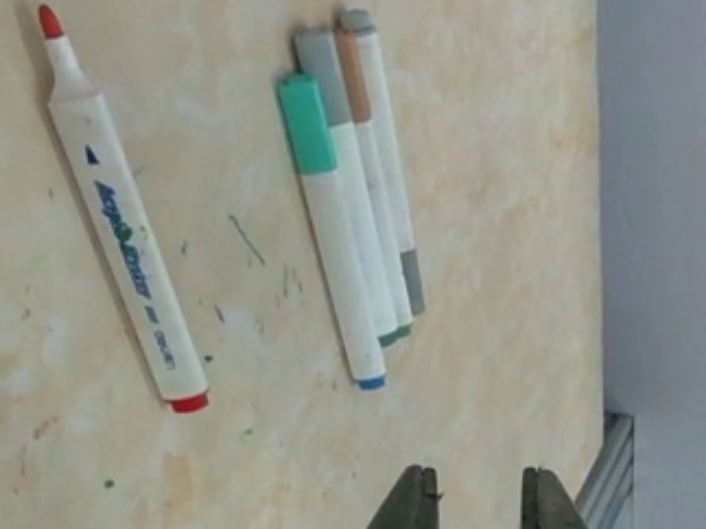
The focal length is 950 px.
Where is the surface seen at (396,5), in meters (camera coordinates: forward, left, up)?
(0.370, -0.018, 0.097)

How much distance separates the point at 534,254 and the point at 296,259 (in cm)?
23.9

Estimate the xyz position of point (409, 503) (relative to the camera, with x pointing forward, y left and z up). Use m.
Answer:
(0.116, -0.007, -0.030)

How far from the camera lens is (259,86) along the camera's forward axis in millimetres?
302

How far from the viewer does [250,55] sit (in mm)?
296

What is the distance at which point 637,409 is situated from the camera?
0.78 m

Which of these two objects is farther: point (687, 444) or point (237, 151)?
point (687, 444)

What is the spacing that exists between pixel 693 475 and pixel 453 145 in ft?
1.60

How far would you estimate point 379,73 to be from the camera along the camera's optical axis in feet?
1.11

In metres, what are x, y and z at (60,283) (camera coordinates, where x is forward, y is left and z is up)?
(0.240, 0.070, -0.005)

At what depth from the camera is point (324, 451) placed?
1.157 ft

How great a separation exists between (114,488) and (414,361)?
0.18 metres

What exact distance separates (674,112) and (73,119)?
0.52 m

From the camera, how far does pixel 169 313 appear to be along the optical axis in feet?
0.84

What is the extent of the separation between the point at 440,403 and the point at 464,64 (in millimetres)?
154

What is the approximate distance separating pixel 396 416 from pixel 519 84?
7.46 inches

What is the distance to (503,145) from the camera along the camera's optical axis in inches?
18.79

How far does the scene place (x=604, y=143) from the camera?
69.2 centimetres

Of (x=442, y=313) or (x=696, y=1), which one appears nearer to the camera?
(x=442, y=313)

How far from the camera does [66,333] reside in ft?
0.80

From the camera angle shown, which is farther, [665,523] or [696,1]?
[665,523]

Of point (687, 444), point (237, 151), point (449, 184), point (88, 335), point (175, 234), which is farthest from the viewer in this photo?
point (687, 444)

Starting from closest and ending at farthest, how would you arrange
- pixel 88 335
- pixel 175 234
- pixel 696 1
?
pixel 88 335 < pixel 175 234 < pixel 696 1
